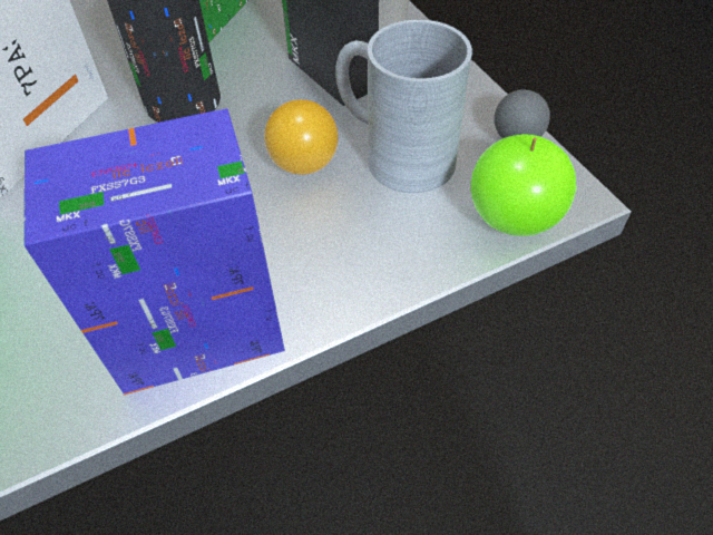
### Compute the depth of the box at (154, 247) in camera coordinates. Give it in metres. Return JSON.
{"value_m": 0.309}

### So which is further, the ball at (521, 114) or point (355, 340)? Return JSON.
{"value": "ball at (521, 114)"}

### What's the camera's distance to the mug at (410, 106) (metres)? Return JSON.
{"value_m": 0.434}

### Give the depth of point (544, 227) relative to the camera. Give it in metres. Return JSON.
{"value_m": 0.442}

